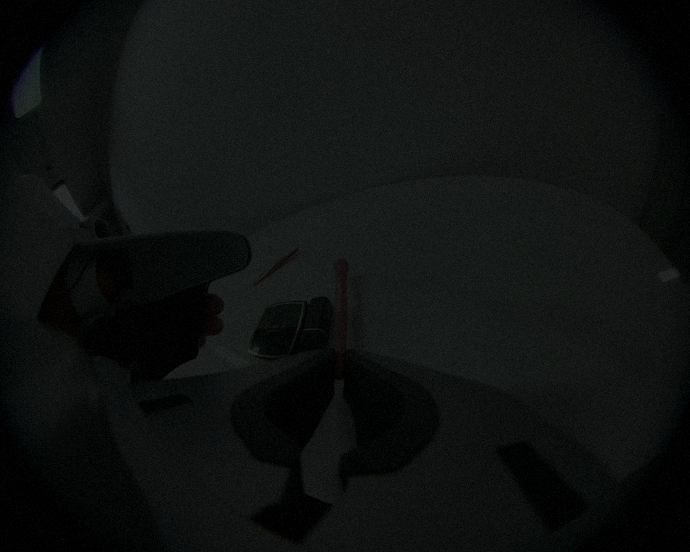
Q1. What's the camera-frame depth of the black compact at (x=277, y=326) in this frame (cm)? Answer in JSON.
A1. {"result_cm": 16.0}

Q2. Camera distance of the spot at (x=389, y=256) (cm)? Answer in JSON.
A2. {"result_cm": 20.4}

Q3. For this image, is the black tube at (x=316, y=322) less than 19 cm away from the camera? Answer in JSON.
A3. {"result": true}

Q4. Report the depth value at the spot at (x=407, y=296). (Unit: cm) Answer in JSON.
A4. {"result_cm": 15.3}

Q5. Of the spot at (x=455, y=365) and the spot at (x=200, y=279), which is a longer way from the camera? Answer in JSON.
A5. {"result": "spot at (x=455, y=365)"}

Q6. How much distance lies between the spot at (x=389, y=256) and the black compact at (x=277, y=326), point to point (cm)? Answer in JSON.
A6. {"result_cm": 15.6}

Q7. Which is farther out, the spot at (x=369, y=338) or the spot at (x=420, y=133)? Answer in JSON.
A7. {"result": "spot at (x=420, y=133)"}

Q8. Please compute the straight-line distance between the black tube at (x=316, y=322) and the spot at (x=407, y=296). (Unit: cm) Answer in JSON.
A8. {"result_cm": 9.0}

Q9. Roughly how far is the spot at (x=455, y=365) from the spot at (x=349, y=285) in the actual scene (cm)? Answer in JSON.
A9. {"result_cm": 13.2}

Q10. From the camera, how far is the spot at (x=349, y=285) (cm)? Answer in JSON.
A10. {"result_cm": 19.3}

